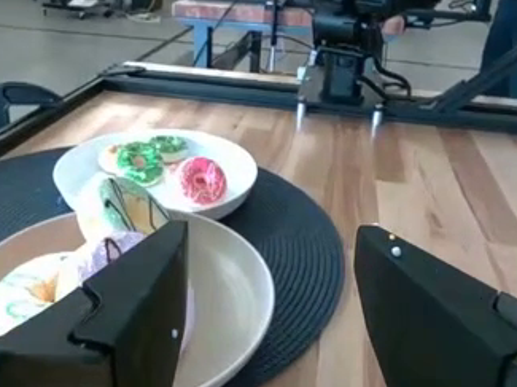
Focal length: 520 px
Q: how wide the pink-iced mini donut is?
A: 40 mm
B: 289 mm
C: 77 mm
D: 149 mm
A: A
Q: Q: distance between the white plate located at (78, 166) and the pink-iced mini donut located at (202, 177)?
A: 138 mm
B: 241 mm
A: A
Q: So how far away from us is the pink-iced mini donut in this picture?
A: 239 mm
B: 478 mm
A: B
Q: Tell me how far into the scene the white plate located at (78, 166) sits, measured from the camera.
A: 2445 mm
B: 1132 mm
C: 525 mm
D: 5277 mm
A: C
